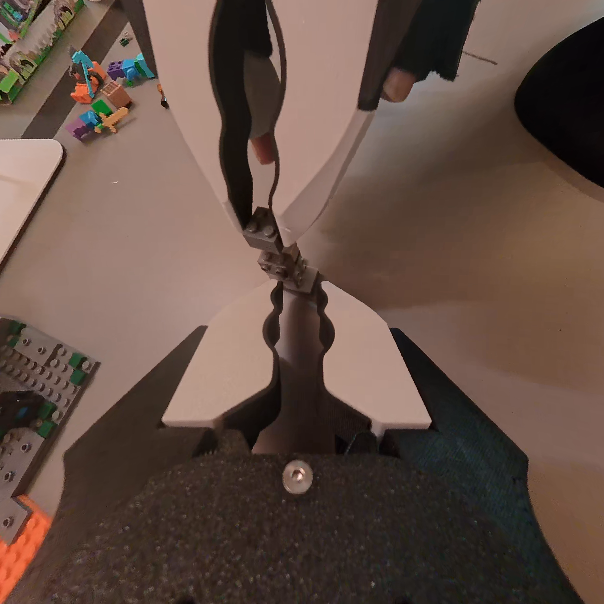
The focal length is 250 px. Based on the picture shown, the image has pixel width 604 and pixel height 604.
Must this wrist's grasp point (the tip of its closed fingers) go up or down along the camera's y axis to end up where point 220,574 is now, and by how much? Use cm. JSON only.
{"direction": "down", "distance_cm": 5.0}

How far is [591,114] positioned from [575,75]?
3.1 centimetres

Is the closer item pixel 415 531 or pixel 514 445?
pixel 415 531

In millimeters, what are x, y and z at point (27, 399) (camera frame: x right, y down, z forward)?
(-166, 59, 153)

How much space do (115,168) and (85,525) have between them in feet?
0.886

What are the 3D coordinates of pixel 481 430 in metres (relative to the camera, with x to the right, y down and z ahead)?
(0.044, 0.031, 0.062)

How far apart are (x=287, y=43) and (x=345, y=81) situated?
1.8 cm

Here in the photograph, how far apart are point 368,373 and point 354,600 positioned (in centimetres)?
4.7

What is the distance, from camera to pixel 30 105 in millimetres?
284

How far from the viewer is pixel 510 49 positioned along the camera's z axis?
18.5cm

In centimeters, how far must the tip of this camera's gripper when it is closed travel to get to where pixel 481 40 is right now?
24.0

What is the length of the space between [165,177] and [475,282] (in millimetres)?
239

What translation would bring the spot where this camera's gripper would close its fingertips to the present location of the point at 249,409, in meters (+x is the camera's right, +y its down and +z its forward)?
(-0.013, 0.037, -0.077)

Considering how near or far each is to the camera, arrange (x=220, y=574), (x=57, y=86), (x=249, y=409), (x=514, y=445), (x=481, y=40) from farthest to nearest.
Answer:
1. (x=57, y=86)
2. (x=481, y=40)
3. (x=514, y=445)
4. (x=249, y=409)
5. (x=220, y=574)

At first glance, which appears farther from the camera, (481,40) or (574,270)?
(481,40)

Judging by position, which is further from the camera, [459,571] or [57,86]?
[57,86]

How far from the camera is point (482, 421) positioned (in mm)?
64

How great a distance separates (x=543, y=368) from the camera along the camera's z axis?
4.81 inches

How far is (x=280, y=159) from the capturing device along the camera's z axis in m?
0.081

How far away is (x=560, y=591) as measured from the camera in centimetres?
4.0

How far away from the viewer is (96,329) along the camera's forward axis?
176 millimetres

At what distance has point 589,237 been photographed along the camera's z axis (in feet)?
0.447

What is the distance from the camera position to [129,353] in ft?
0.543

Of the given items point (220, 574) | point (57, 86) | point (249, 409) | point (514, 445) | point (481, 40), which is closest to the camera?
point (220, 574)

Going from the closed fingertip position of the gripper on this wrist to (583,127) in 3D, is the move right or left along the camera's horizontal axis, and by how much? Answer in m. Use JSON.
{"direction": "right", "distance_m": 0.158}

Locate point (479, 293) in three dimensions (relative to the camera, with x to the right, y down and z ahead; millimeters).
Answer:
(97, -5, 138)
